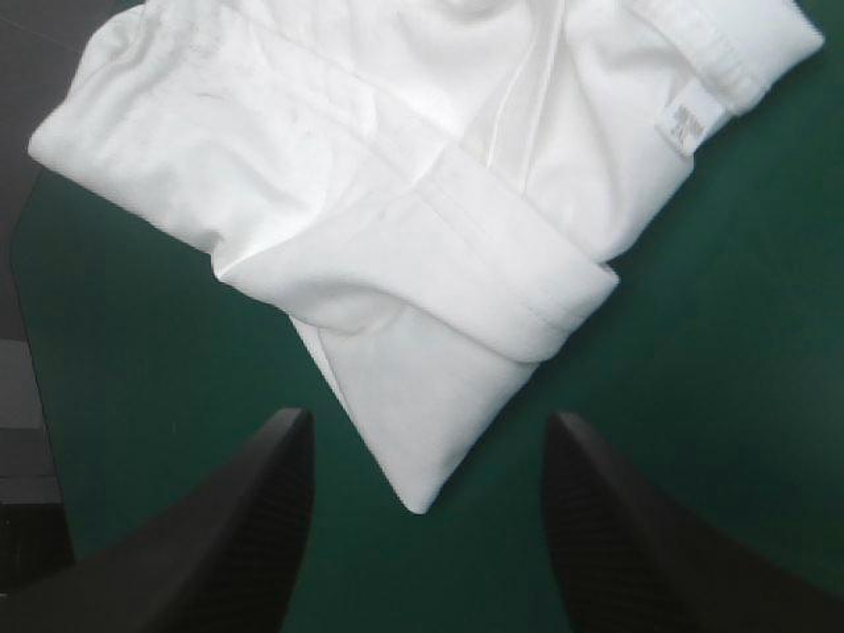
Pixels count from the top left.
**Work out how far the gripper fingertips are from the cloth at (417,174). Answer in millimetres. Number only.**
128

